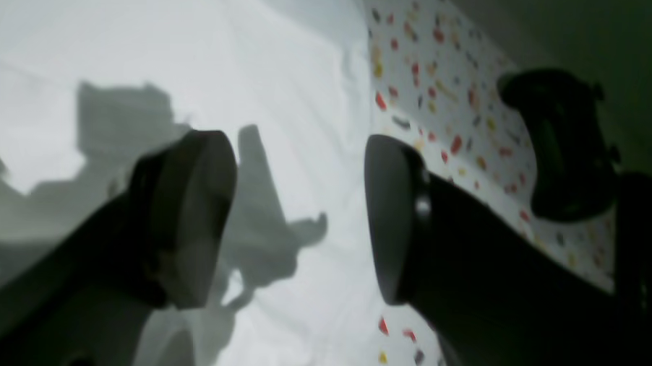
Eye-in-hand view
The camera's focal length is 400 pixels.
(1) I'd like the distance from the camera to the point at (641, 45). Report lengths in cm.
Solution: About 46.8 centimeters.
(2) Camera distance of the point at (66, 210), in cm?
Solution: About 17.1 centimeters.
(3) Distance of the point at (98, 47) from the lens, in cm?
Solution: About 19.3 centimeters.
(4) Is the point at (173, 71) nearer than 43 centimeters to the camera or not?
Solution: Yes.
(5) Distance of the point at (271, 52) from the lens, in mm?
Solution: About 260 millimeters.
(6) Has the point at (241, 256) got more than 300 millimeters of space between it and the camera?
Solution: No.
